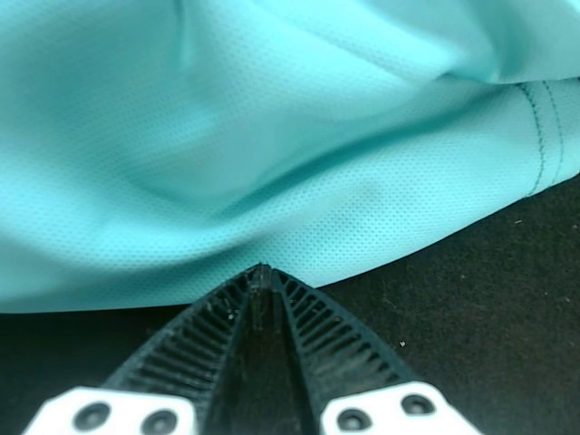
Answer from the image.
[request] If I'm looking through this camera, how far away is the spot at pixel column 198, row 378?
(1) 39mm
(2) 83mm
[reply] 2
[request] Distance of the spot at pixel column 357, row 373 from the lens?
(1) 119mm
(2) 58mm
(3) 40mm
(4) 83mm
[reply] 4
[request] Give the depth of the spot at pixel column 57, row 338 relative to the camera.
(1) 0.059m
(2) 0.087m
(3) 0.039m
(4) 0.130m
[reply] 4
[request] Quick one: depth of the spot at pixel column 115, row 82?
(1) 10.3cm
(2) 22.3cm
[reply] 1
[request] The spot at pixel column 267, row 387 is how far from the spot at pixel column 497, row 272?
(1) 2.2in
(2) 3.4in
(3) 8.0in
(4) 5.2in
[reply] 2
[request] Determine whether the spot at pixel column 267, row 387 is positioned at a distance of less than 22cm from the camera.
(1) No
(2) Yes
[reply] 2
